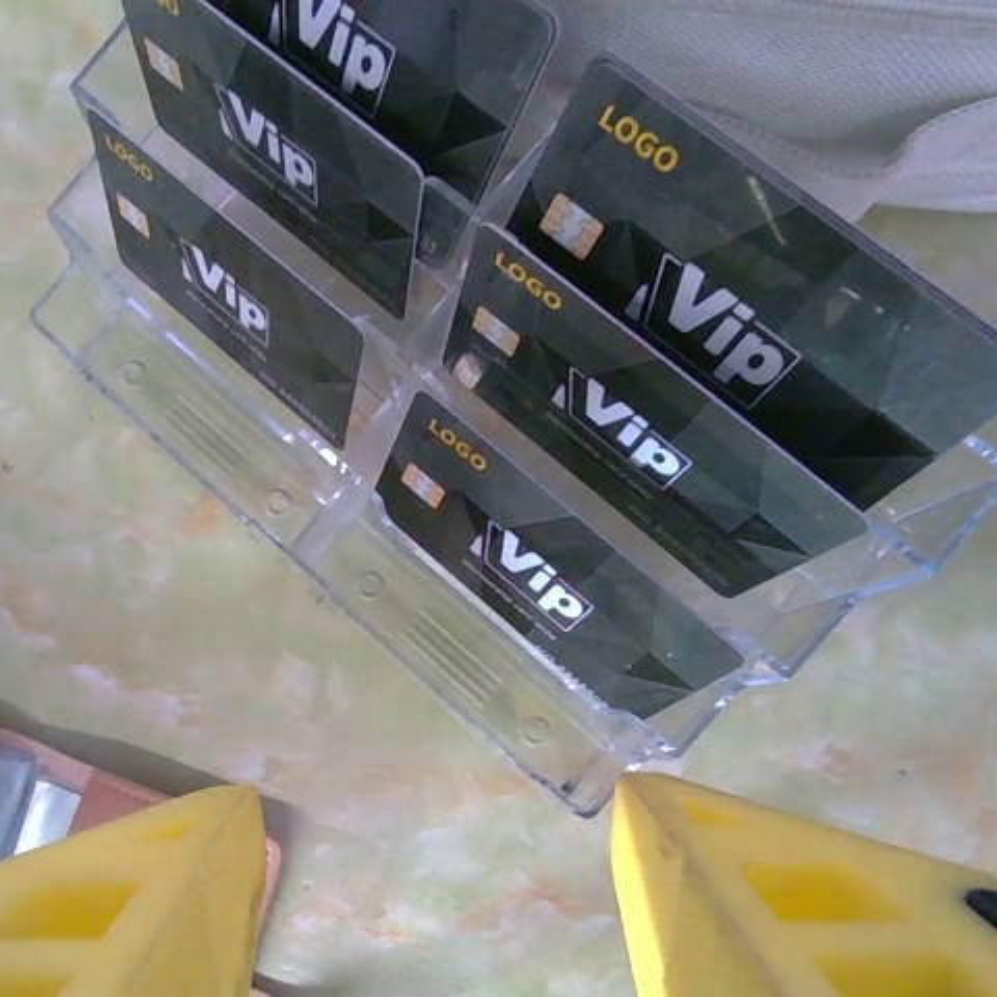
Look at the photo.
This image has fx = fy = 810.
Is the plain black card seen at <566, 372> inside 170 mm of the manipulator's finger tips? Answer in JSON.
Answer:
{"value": true}
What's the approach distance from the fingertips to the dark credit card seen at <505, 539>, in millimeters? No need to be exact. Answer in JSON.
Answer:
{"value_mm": 92}
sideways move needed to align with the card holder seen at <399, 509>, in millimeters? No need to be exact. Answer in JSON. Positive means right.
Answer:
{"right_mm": -7}
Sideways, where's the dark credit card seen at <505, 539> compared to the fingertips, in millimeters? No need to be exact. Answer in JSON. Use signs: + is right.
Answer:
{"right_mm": 17}
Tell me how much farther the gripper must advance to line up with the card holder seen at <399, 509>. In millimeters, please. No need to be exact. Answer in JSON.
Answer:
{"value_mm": 111}
